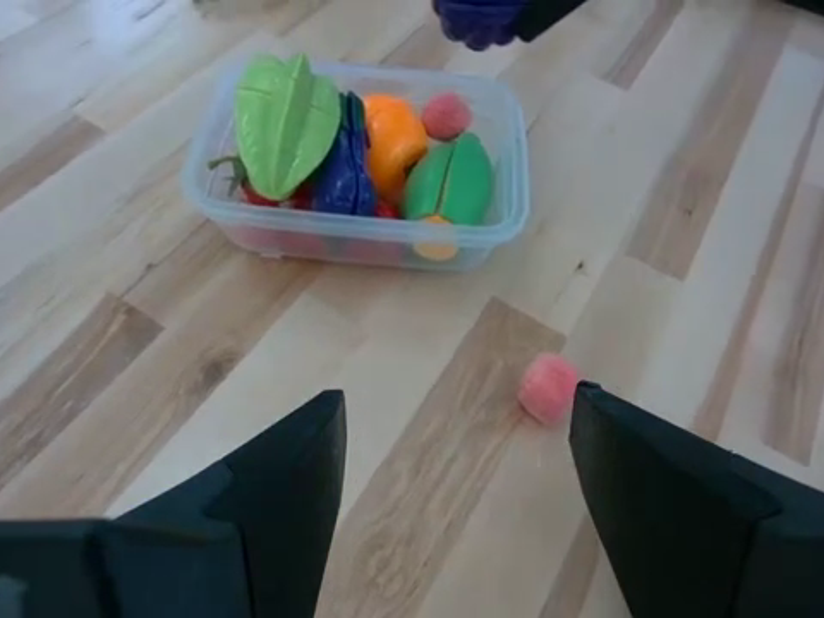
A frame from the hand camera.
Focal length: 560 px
What's the range from the camera to the purple eggplant in millimeters?
=> 269 mm
Left or right of the claw is the purple eggplant?
=> Left
